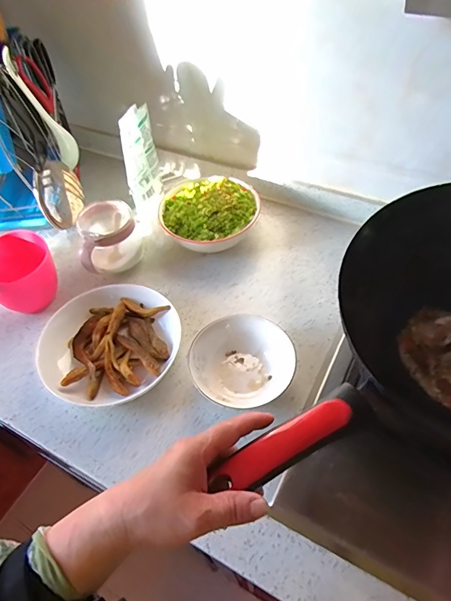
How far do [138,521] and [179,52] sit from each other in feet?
2.300

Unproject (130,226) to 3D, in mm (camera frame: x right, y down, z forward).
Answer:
(-150, -115, 634)

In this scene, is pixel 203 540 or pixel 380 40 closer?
pixel 203 540

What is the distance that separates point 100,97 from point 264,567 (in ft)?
3.015

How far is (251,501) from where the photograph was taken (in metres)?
0.278

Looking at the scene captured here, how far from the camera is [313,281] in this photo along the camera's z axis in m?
0.652

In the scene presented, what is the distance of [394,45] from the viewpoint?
1.691ft

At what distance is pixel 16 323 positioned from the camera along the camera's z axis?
641mm

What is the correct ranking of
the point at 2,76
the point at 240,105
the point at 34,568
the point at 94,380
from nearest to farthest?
1. the point at 34,568
2. the point at 94,380
3. the point at 2,76
4. the point at 240,105

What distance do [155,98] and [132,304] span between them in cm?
61.2

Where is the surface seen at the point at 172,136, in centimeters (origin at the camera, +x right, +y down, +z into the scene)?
(-10.4, -32.3, 79.5)

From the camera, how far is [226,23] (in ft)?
2.067

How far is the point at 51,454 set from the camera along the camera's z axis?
0.512m

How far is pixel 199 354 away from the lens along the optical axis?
0.547 m

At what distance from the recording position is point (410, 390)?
494mm

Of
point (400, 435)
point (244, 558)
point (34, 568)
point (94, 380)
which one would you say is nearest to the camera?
point (34, 568)

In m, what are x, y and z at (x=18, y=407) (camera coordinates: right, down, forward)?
(-0.281, 0.145, 0.550)

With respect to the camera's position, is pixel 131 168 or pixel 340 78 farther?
pixel 131 168

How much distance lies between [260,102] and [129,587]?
1.055 meters

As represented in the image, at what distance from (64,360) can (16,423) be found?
10.2 centimetres

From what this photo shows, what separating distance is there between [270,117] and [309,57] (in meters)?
0.112

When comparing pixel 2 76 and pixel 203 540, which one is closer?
pixel 203 540

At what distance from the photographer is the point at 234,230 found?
66.2 centimetres
